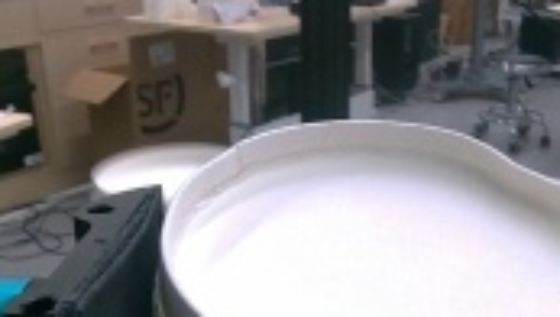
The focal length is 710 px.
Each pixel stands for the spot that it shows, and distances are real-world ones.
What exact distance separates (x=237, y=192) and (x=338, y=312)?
26 mm

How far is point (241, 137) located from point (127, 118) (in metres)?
0.466

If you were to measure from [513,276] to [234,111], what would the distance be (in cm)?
232.2

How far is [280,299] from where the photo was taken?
0.081 m

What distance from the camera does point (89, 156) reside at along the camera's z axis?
9.789 ft

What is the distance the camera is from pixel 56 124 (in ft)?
9.334

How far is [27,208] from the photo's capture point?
277.6 cm

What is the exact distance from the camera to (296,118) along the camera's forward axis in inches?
98.65

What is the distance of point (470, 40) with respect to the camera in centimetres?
480.0

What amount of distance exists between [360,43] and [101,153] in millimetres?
1118

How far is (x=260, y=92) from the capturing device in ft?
8.132

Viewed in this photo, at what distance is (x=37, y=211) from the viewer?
8.956ft

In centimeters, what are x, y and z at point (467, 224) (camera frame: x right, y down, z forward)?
(2.6, 0.9, 9.6)

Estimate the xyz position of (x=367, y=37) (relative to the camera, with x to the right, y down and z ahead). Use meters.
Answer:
(0.357, -0.482, 2.883)

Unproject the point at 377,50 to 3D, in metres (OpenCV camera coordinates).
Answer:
(0.560, -0.609, 4.071)

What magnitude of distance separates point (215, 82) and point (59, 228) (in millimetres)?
801

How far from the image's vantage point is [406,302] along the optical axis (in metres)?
0.082
